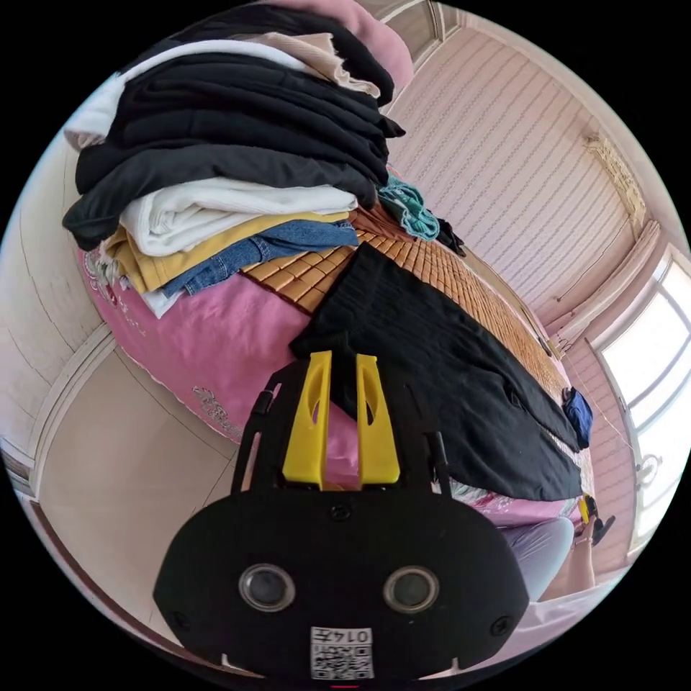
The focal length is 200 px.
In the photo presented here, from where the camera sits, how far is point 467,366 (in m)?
0.368

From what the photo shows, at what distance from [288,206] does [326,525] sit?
28.4 centimetres

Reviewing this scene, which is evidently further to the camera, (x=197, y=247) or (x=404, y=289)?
(x=404, y=289)

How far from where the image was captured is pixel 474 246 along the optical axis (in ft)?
7.030

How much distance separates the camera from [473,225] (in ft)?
6.460

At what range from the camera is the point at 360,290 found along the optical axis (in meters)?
0.360

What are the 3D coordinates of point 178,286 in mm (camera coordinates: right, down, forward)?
(-208, -82, 187)

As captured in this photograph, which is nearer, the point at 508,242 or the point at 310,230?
the point at 310,230

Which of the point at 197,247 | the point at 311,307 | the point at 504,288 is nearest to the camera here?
the point at 197,247

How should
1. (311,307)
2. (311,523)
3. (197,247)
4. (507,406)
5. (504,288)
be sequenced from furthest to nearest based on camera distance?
1. (504,288)
2. (507,406)
3. (311,307)
4. (197,247)
5. (311,523)

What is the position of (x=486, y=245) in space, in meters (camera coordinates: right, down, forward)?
(1.794, -1.407, 2.058)

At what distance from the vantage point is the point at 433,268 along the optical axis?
0.705 metres

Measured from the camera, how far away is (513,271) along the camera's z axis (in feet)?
6.874

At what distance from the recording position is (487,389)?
0.354m

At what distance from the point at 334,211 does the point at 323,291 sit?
0.174 meters

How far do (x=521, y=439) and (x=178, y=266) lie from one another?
0.669 m

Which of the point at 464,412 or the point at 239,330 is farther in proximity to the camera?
the point at 464,412

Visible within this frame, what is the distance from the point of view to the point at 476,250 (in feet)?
7.119

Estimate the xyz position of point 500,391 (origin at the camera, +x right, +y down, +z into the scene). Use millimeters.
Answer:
(335, 85, 371)

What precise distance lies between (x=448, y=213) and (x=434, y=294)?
2.447m

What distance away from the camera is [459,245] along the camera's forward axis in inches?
52.26

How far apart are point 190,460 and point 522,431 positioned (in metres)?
1.095

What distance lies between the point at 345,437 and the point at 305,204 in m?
0.305
